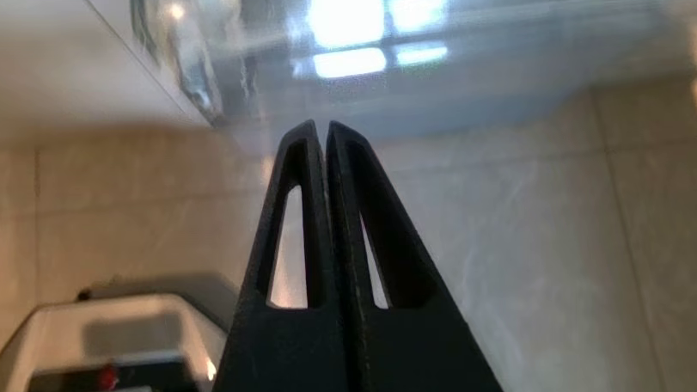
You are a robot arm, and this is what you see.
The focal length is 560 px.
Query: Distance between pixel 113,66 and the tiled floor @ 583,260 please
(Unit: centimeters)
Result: 96.1 cm
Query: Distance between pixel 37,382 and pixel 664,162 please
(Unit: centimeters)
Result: 122.5 cm
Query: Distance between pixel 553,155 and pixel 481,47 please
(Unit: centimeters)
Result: 49.2 cm
